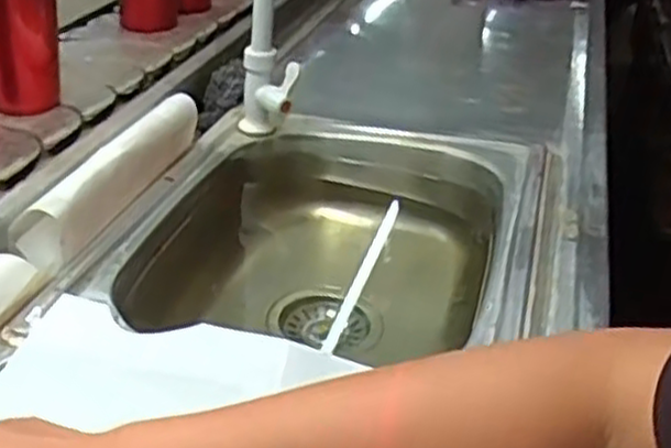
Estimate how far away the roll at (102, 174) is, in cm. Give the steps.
Endpoints: (22, 258), (197, 107)
Actual span ≈ 21.2 cm
Span in pixels = sqrt((197 - 22)^2 + (258 - 107)^2) = 231 px
Focal length ≈ 840 px
Distance from the camera = focal length * actual span / span in pixels = 840 * 21.2 / 231 = 77.1 cm
